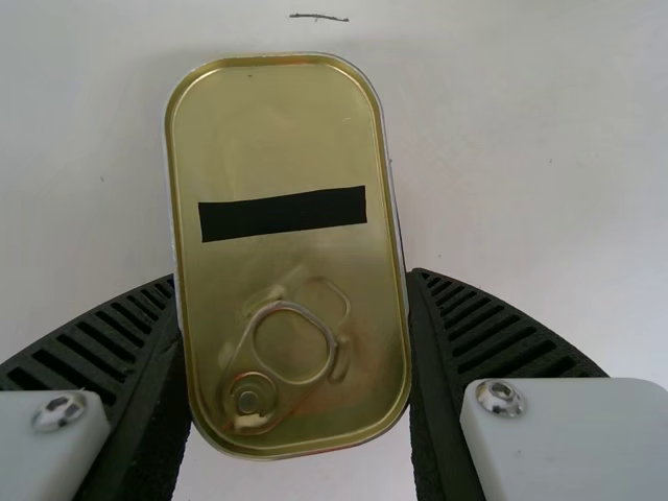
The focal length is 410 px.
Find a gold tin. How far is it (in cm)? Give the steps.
Pixel: (293, 307)
Edges: (268, 55), (307, 453)
Size in the image = √((307 − 268)² + (453 − 55)²) = 400 px
Actual size ≈ 10.1 cm
Distance = focal length × actual size / size in the image = 410 × 10.1 / 400 = 10.4 cm
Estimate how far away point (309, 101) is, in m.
0.107
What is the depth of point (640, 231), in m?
0.173
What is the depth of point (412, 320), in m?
0.102
